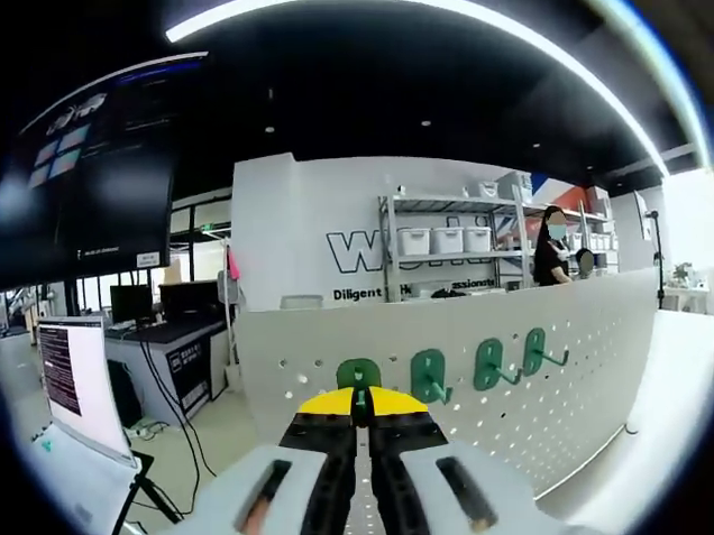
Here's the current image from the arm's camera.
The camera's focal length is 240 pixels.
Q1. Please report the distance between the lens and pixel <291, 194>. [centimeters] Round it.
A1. around 259 centimeters

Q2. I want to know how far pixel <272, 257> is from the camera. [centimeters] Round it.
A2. around 251 centimeters

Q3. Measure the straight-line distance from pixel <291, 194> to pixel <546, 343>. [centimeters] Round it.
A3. around 276 centimeters

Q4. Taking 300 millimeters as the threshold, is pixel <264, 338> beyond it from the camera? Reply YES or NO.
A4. NO

